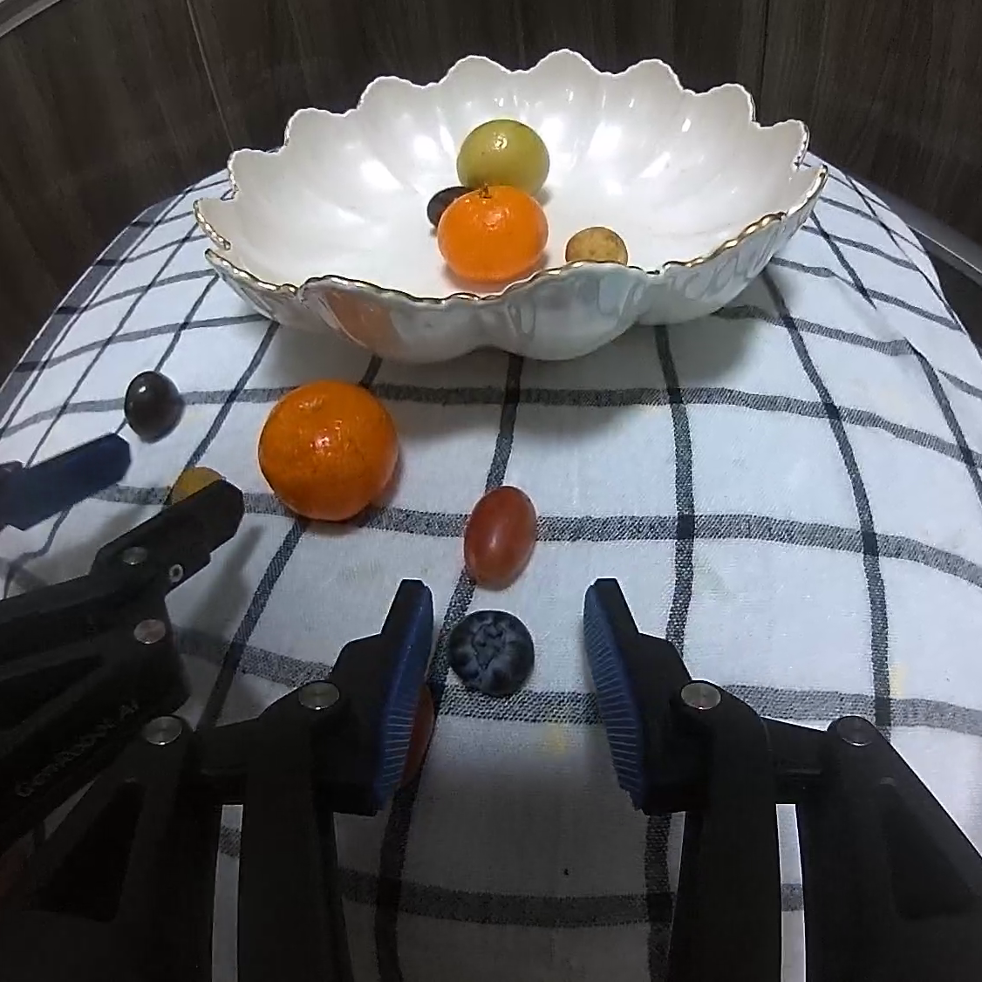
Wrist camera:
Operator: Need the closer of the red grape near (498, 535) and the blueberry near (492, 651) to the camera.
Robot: blueberry
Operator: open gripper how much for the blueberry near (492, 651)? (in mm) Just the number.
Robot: 21
